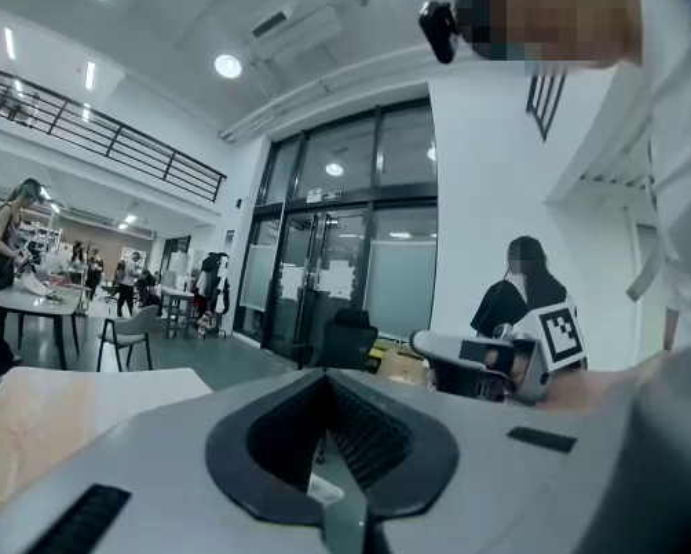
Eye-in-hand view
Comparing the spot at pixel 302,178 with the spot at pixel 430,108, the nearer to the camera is the spot at pixel 430,108.
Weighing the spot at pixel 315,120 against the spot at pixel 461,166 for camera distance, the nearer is the spot at pixel 461,166.
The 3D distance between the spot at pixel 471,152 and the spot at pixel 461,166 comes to 0.26 m.
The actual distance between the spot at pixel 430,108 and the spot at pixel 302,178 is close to 2.76 m.
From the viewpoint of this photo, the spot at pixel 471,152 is 2.27 m away.
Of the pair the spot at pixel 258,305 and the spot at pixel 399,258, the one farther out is the spot at pixel 258,305.
